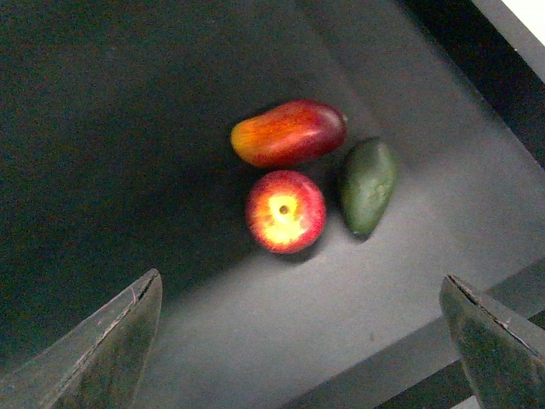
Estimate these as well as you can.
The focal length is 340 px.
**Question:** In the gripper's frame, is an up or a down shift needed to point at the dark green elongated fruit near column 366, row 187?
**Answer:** It's down in the gripper's frame.

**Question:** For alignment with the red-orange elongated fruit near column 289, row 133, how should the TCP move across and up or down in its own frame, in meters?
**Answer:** It's 0.008 m to the right and 0.032 m down.

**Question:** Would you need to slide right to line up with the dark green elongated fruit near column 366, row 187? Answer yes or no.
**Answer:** yes

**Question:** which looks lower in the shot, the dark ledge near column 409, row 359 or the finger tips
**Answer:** The dark ledge near column 409, row 359 is lower in the shot.

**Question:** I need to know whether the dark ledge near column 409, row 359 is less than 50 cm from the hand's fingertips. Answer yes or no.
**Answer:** yes

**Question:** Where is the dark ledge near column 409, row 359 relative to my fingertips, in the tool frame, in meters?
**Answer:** Measured from the fingertips in gripper coordinates, the dark ledge near column 409, row 359 lies 0.122 m to the right, 0.216 m down and 0.132 m forward.

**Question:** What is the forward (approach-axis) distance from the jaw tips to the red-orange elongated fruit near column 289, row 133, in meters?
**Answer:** About 0.247 m, forward only.

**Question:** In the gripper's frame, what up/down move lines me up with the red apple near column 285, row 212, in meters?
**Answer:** The up/down offset of the red apple near column 285, row 212 from the tool axis, in the gripper's frame, is 0.083 m down.

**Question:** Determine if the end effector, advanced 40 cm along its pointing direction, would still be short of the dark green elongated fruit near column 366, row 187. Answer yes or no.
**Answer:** no

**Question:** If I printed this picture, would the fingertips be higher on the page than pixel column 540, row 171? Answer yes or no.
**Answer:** No.

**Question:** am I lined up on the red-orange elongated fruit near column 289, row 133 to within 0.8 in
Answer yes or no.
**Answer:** no

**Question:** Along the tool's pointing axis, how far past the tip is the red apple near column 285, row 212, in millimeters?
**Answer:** About 182 mm along the axis.

